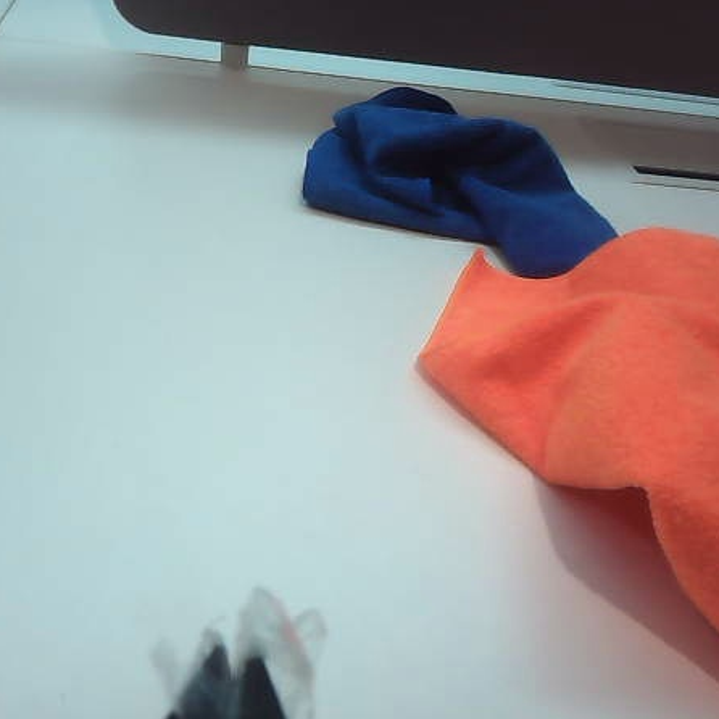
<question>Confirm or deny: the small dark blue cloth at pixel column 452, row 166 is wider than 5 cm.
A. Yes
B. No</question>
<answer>A</answer>
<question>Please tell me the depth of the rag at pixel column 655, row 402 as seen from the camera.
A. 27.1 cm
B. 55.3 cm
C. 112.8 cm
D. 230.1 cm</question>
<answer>A</answer>
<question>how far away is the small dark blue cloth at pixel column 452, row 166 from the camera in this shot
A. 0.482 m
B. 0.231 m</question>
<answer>A</answer>
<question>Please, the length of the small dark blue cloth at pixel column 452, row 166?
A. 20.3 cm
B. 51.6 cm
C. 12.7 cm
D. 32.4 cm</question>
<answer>A</answer>
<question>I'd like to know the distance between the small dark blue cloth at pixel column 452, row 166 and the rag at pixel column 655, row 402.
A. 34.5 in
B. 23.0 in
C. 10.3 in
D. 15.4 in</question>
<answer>C</answer>
